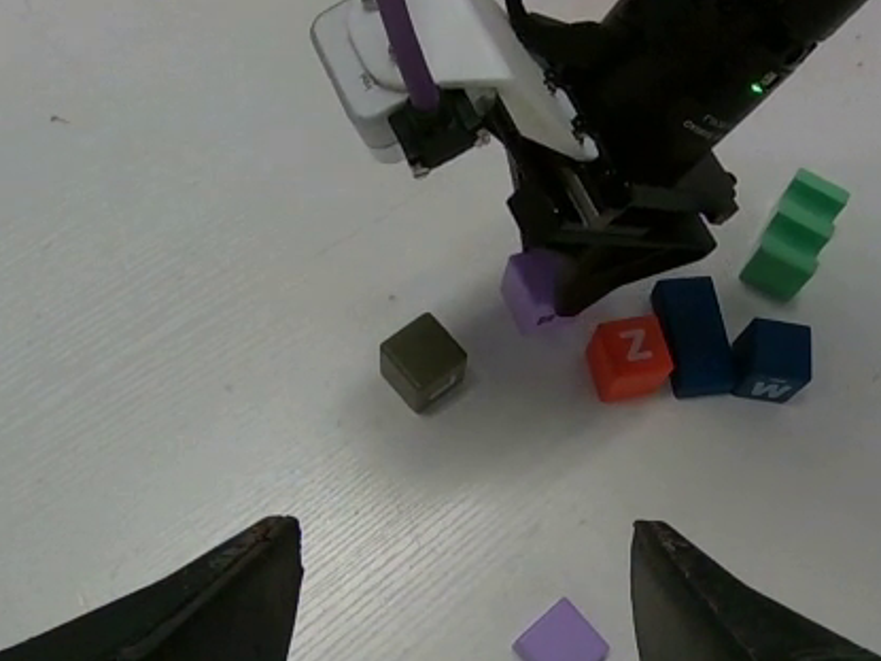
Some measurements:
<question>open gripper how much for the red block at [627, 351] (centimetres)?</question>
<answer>About 3.8cm.</answer>
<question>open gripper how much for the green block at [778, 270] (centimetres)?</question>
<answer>About 2.9cm.</answer>
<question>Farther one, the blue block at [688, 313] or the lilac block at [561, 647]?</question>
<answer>The blue block.</answer>
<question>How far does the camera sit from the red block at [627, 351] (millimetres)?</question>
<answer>About 386mm.</answer>
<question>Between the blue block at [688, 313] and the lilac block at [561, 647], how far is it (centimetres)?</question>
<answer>About 17.6cm.</answer>
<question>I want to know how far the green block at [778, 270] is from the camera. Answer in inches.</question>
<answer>About 16.6in.</answer>
